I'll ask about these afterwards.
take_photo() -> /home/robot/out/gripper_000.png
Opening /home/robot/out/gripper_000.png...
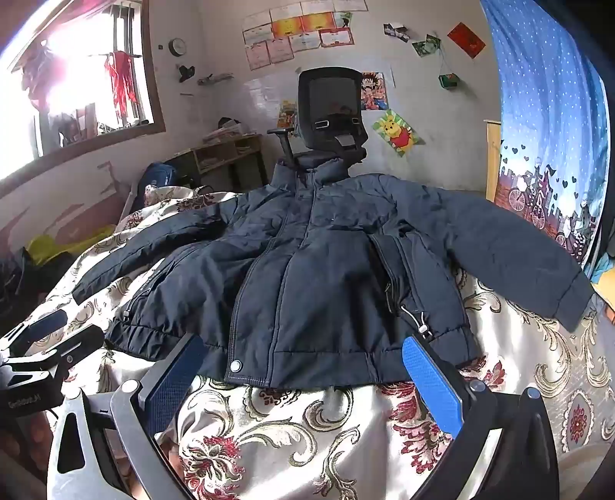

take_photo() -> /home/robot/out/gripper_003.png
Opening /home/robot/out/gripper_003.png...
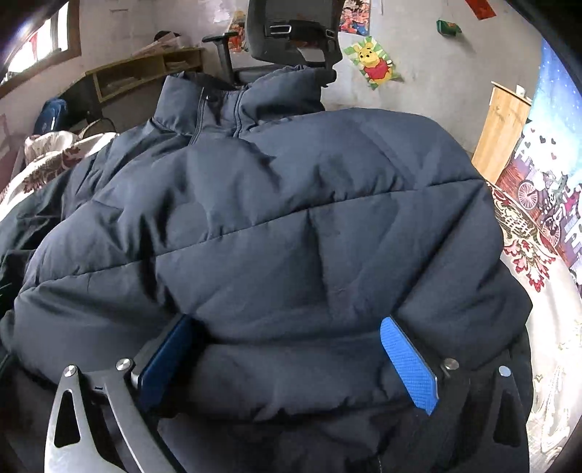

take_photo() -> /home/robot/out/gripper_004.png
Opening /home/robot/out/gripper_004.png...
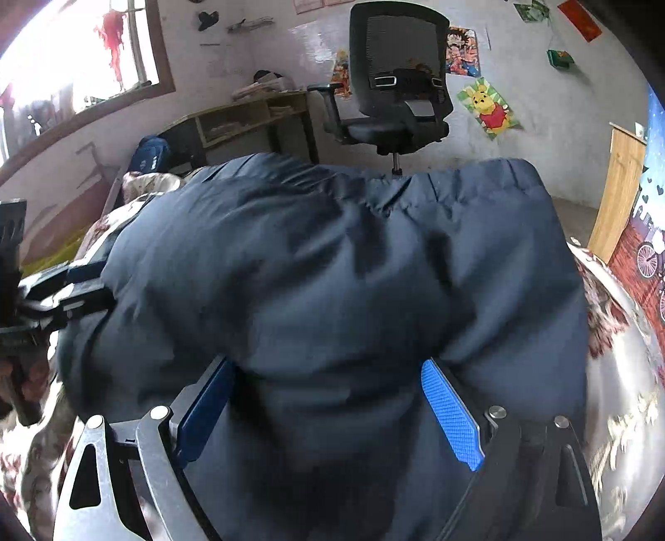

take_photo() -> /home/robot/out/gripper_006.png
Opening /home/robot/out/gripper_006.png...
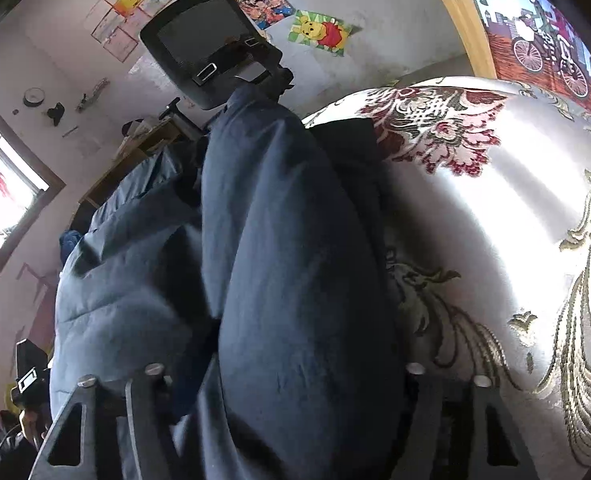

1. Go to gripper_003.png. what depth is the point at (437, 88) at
1044 millimeters
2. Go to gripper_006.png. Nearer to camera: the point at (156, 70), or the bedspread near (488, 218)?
the bedspread near (488, 218)
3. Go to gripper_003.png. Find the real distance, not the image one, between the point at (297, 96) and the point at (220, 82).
132 millimeters
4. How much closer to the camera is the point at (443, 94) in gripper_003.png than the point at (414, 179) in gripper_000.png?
787 millimeters
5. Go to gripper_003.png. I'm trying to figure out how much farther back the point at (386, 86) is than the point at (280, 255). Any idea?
1059 millimeters
